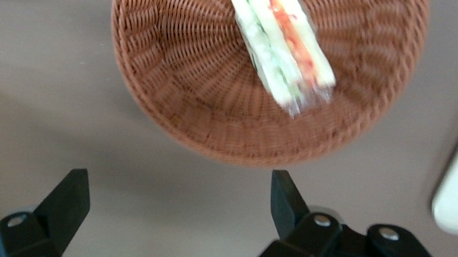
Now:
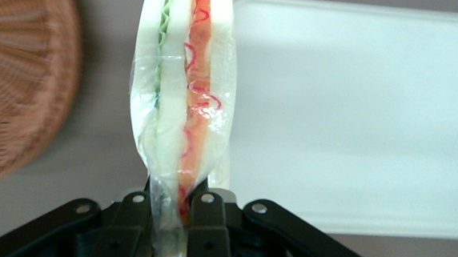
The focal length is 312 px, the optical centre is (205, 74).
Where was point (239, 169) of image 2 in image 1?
out of view
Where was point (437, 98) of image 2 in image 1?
out of view
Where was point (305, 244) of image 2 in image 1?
on the gripper
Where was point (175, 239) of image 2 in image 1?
moved
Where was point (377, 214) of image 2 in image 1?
out of view
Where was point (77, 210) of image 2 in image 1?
on the gripper
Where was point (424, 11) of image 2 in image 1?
out of view
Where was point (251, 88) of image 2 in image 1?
out of view
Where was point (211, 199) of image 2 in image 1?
on the gripper
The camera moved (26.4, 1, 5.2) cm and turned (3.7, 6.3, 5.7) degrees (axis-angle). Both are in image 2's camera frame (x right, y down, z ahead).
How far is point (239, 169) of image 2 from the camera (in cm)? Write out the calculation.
Same point in image 1: out of view, so can't triangulate
Depth ~ 35.4 cm
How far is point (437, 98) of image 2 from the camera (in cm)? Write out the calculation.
Same point in image 1: out of view, so can't triangulate
Depth ~ 34.0 cm
